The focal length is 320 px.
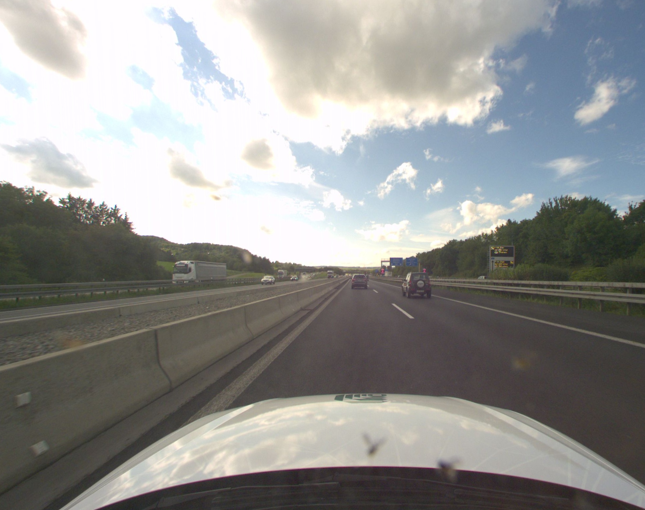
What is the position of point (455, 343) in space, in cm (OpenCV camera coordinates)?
(292, 190, 653)

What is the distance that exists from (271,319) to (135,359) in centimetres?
599

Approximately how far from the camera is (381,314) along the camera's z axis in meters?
12.1

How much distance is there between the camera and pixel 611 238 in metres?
35.2

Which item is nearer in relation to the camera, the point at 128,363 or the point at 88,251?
the point at 128,363

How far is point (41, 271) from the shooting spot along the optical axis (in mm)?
53332

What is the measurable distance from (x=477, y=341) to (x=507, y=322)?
3.48 m

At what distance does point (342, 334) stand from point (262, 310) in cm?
261

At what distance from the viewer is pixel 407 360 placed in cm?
545

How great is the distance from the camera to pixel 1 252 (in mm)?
39967

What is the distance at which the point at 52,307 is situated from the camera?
21790mm

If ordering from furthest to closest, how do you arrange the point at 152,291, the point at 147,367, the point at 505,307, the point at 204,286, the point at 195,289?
the point at 204,286, the point at 195,289, the point at 152,291, the point at 505,307, the point at 147,367

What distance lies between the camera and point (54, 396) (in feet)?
9.91

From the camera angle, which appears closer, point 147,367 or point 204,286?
point 147,367

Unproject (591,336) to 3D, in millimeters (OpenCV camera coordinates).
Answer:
(6358, 1892, 6751)

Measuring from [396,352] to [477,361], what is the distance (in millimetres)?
1526

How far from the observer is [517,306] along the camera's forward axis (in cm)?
1377

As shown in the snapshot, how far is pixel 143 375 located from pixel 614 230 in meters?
49.0

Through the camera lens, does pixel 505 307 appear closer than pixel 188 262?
Yes

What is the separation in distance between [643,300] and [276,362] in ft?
41.5

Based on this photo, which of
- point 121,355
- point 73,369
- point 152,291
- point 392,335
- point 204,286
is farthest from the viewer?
point 204,286

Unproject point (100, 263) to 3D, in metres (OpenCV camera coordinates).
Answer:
(-32.23, 1.41, 50.98)

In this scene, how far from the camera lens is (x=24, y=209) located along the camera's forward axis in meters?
58.1
